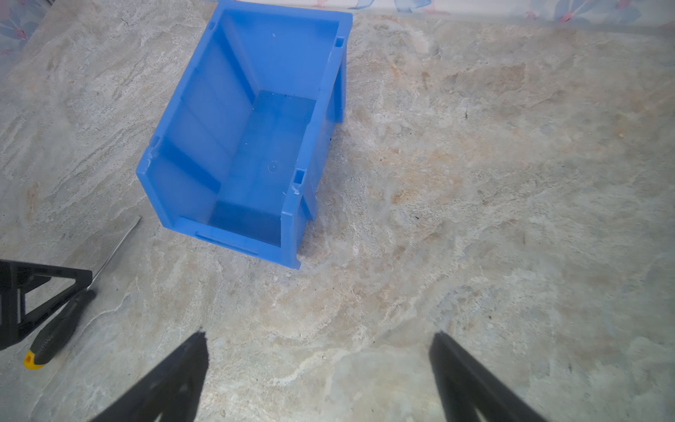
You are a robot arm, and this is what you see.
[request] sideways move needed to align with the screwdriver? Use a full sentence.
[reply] The side-to-side move that centers the gripper on the screwdriver is 31.4 centimeters to the left.
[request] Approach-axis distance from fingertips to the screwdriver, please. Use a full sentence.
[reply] Along the tool axis, the screwdriver sits beyond the tool tip by 11.3 centimeters.
